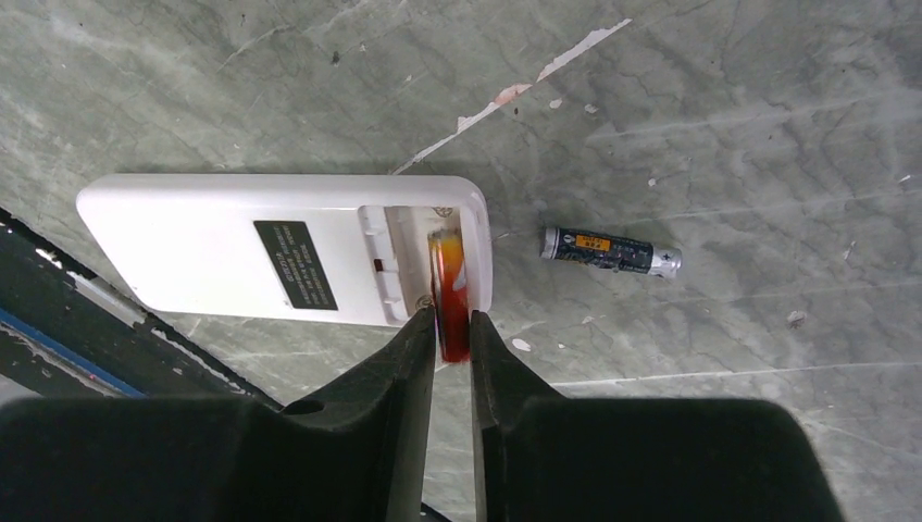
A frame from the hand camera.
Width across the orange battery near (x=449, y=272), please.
It's about 1.0 centimeters across.
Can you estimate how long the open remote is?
13.3 centimeters, roughly.
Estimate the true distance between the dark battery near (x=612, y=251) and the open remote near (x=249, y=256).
They're about 11.3 centimeters apart.
